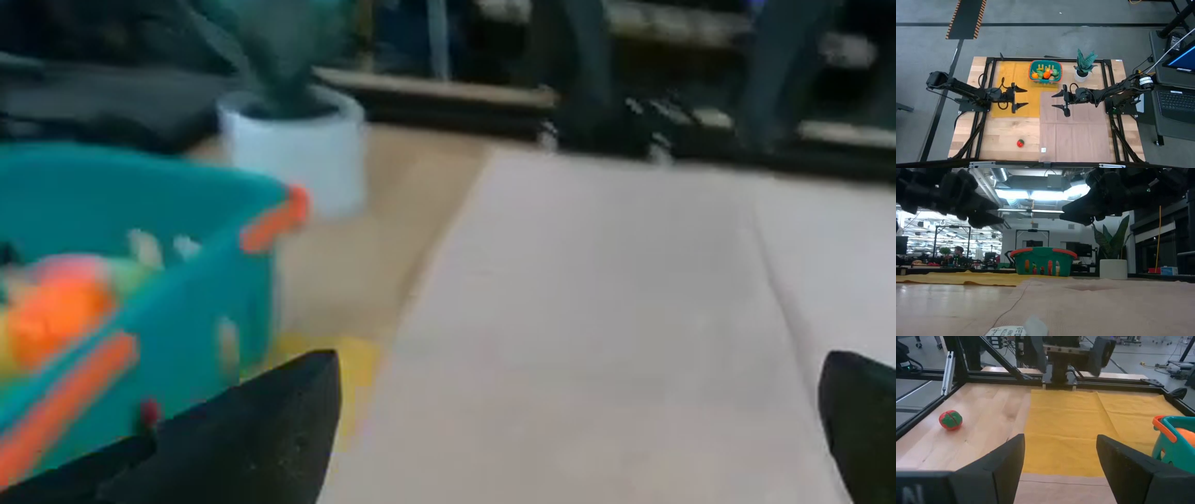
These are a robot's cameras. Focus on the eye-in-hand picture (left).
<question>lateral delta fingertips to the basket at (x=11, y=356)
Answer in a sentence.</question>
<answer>The left-right offset of the basket at (x=11, y=356) with respect to the end effector is 228mm to the left.</answer>
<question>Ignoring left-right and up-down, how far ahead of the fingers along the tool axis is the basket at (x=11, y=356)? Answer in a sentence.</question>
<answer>The approach-axis offset between the TCP and the basket at (x=11, y=356) is 161mm.</answer>
